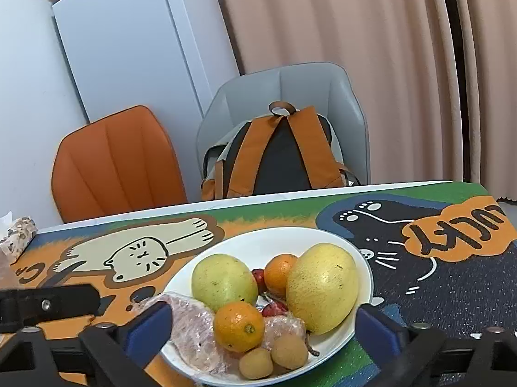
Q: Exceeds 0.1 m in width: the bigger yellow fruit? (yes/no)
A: No.
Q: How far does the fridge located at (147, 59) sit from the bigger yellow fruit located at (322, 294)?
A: 1.096 m.
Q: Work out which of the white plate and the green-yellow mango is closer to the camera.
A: The green-yellow mango.
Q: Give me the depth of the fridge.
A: 1.045 m.
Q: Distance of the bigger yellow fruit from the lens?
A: 0.263 m.
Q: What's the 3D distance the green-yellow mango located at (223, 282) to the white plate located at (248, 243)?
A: 0.096 m.
